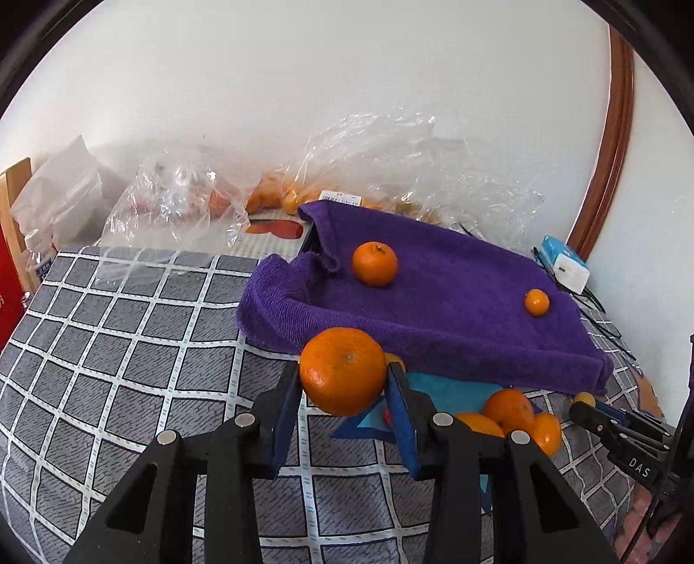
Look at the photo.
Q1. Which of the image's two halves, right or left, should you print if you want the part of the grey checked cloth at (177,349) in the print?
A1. Left

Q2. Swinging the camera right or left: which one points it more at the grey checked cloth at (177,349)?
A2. Left

